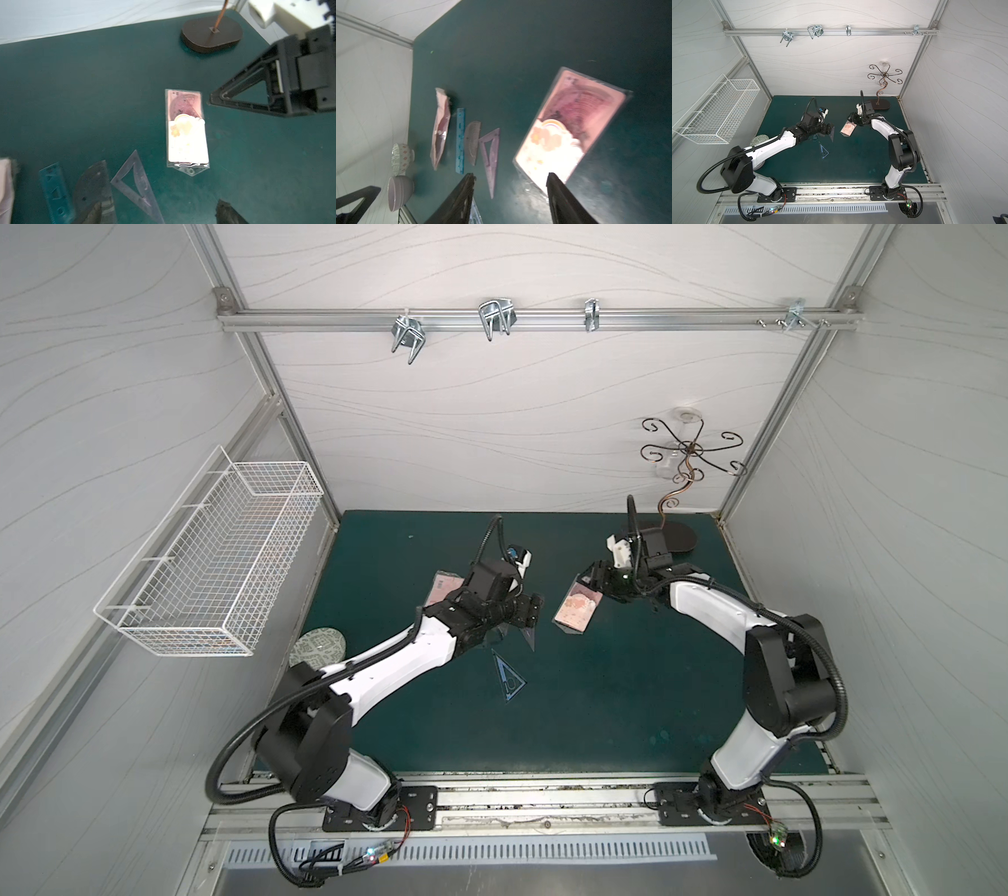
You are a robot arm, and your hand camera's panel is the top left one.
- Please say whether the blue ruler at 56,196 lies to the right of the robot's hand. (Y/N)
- N.
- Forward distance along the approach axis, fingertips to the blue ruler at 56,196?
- Roughly 9.6 centimeters.
